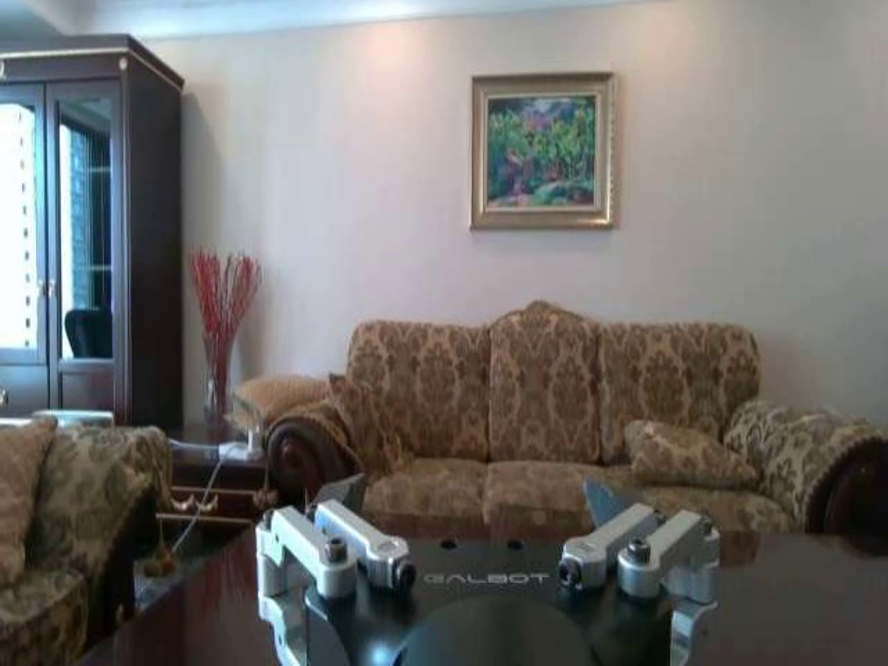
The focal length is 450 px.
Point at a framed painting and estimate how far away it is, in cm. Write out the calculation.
Pixel: (544, 128)
Endpoints: (473, 150), (613, 150)
Size in the image = 613 - 473 = 140 px
Actual size ~ 76.3 cm
Depth = focal length * actual size / size in the image = 450 * 76.3 / 140 = 245.2 cm
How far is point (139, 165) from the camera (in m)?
2.385
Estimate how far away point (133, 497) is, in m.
1.231
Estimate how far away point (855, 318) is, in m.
2.308
